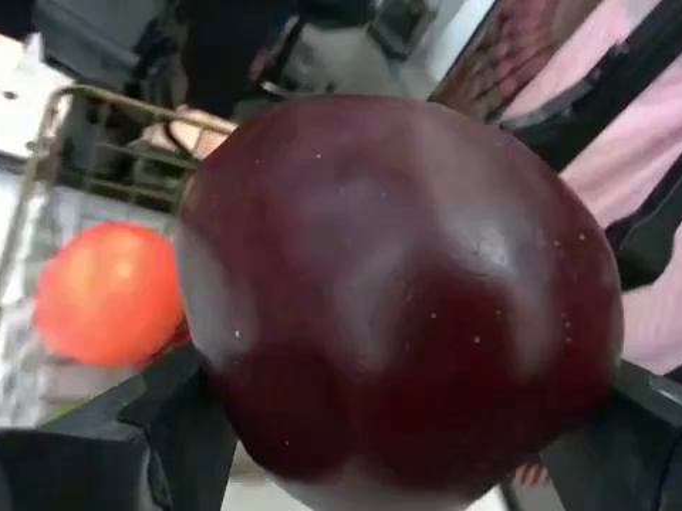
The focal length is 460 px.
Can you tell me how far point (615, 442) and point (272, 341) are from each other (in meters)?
0.055

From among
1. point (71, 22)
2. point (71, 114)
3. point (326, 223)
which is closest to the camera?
point (326, 223)

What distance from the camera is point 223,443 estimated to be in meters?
0.088

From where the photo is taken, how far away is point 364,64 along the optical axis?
3526 mm

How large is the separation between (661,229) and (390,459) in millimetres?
559

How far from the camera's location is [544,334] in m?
0.061

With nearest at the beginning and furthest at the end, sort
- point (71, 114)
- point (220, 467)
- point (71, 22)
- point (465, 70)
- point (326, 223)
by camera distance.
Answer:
point (326, 223) < point (220, 467) < point (71, 22) < point (71, 114) < point (465, 70)

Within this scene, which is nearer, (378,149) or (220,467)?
(378,149)

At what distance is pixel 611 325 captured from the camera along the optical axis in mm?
67

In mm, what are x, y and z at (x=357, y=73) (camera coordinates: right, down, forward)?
(117, -1319, 3334)

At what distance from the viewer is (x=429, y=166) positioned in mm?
62

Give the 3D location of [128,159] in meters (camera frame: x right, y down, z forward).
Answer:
(-0.169, -0.076, 0.364)

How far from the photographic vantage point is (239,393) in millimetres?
70

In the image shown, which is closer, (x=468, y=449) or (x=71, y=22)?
(x=468, y=449)

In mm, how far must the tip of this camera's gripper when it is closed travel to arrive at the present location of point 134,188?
329

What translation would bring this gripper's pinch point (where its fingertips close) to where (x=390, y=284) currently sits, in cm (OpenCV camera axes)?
(-0.3, -1.6, -5.0)

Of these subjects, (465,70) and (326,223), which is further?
(465,70)

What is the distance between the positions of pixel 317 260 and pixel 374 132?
0.065 feet

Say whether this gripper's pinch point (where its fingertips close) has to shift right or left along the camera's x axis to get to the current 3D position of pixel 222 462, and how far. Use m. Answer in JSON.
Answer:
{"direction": "left", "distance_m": 0.032}

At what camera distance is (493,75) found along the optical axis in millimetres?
2861

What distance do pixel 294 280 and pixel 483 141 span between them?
0.112ft

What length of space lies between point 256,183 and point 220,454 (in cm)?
5.4

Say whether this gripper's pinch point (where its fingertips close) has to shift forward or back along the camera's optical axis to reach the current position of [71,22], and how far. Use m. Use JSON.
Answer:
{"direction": "forward", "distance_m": 0.171}

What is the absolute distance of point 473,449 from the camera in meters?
0.064

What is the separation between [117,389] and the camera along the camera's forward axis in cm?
7.0

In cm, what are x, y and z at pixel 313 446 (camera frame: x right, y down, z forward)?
(-0.4, 2.8, 6.6)

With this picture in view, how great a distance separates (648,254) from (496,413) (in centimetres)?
53.3
